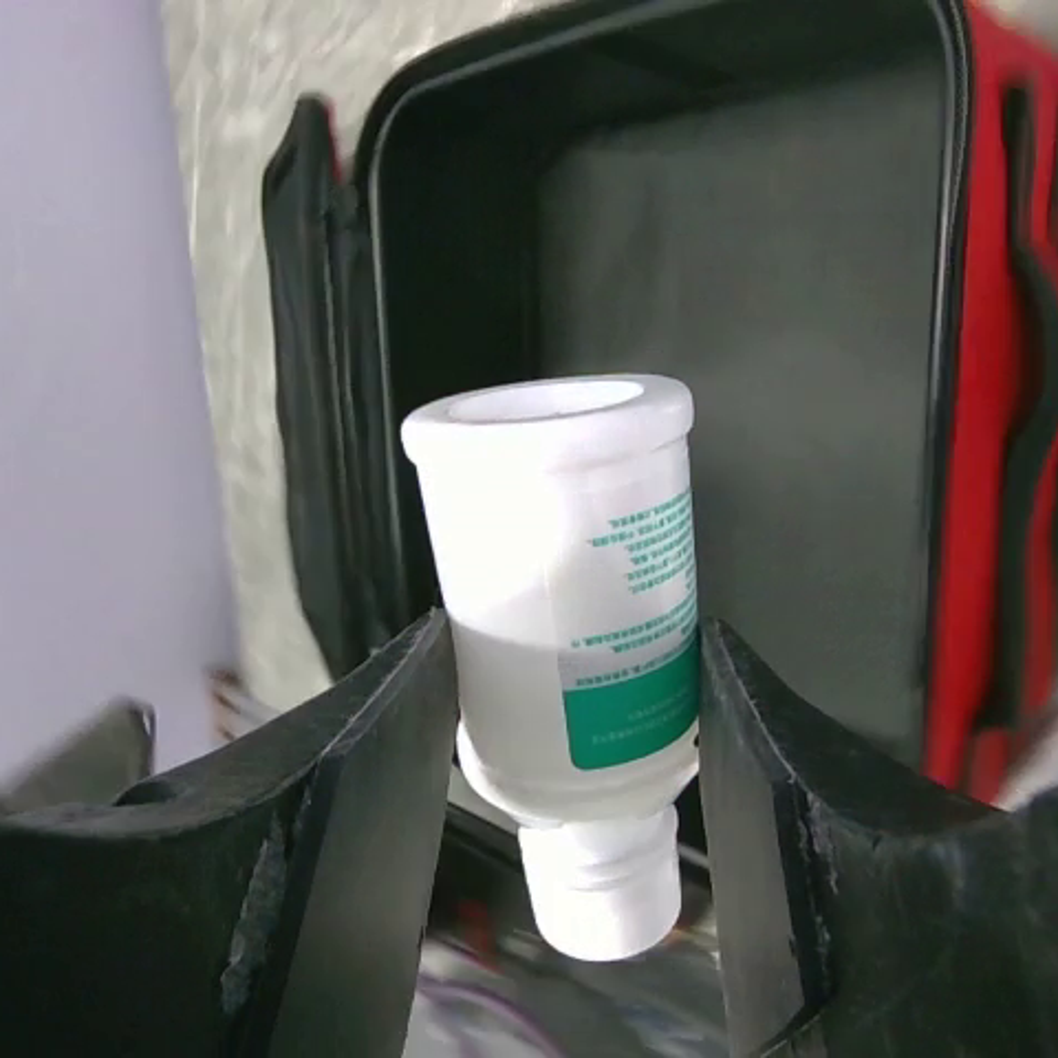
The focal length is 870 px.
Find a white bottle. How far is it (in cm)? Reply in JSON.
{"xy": [556, 483], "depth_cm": 11.9}
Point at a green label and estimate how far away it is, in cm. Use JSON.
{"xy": [629, 715], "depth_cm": 13.2}
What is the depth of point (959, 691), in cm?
22.0
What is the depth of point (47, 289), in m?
0.580
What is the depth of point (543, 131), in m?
0.333
